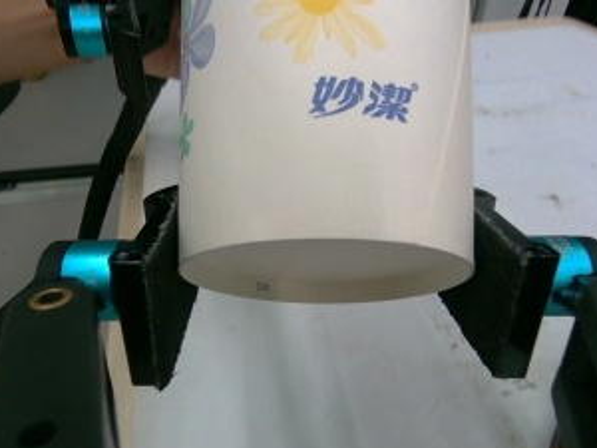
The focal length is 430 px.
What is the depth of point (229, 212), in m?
0.075
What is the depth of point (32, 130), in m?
1.751
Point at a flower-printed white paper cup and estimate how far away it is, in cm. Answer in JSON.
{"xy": [325, 202], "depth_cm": 7.0}
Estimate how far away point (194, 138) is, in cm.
8.3
